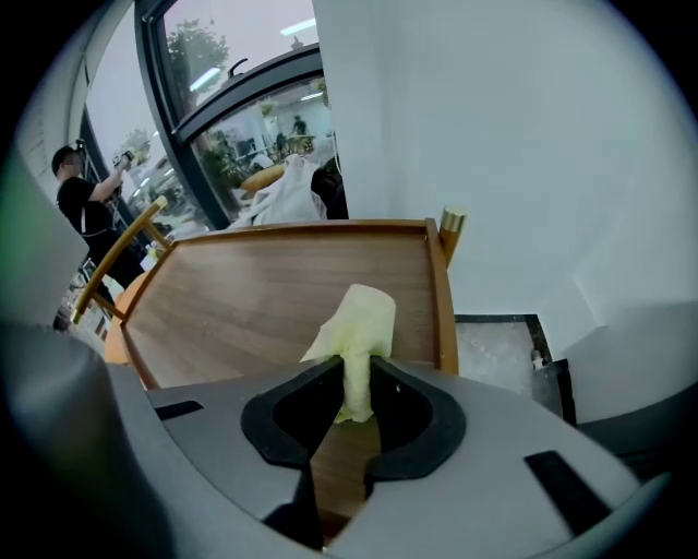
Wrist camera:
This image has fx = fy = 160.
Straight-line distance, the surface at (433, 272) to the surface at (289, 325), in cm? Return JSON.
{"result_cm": 14.3}
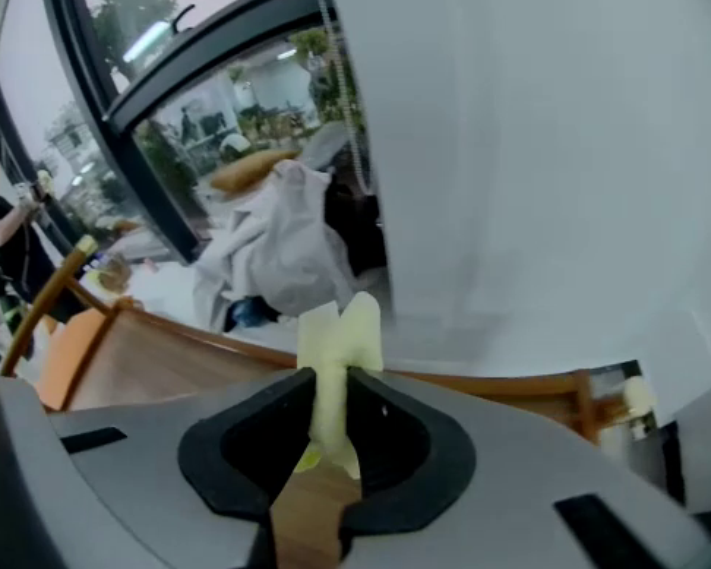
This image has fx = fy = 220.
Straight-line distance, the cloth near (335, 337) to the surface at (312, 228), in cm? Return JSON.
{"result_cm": 26.5}
